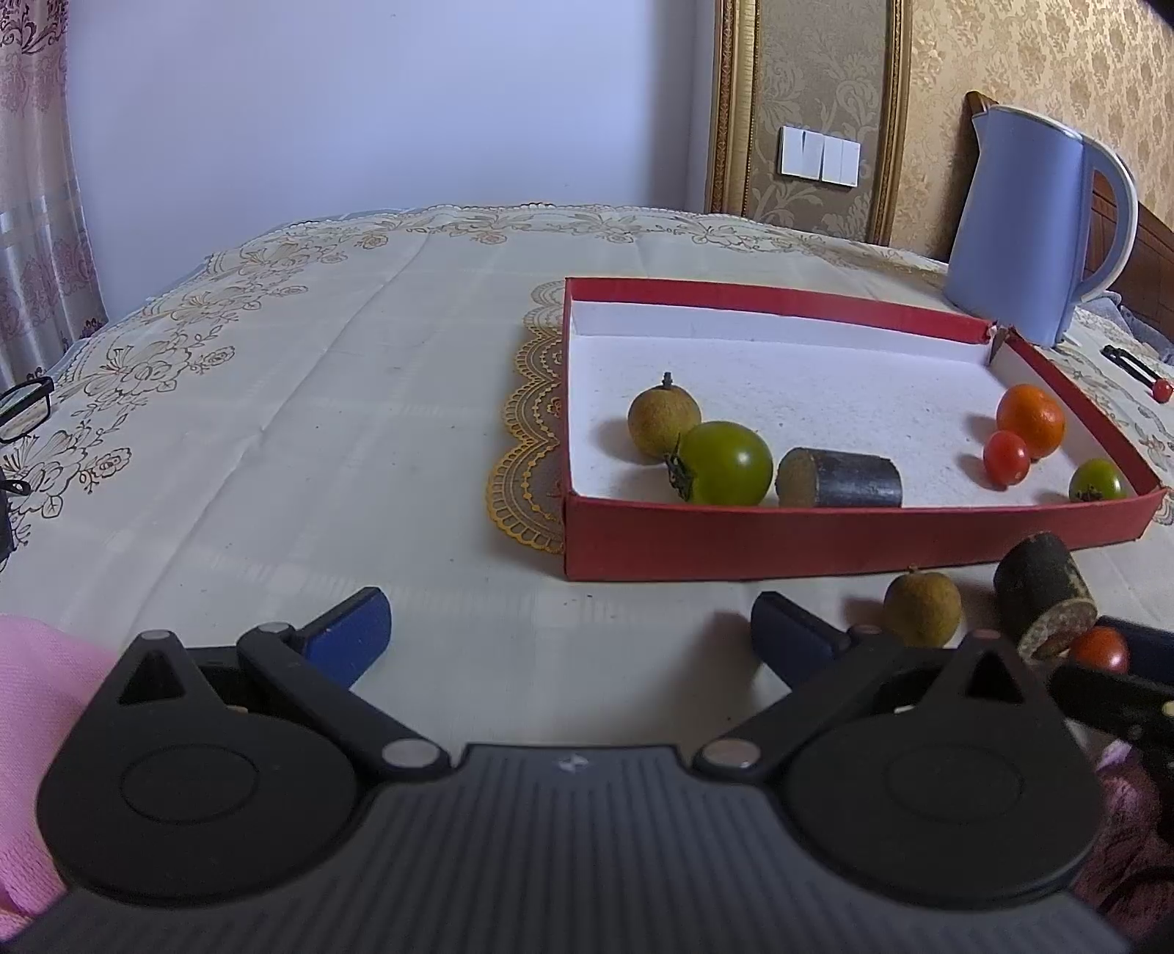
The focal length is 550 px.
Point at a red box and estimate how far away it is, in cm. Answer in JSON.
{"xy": [654, 538], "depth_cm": 15.4}
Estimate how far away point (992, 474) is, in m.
0.206
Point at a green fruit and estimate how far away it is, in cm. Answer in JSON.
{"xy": [723, 465], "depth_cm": 17.0}
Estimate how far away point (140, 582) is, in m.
0.152
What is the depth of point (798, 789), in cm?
5.1
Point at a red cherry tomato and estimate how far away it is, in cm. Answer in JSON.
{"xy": [1004, 455], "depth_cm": 20.0}
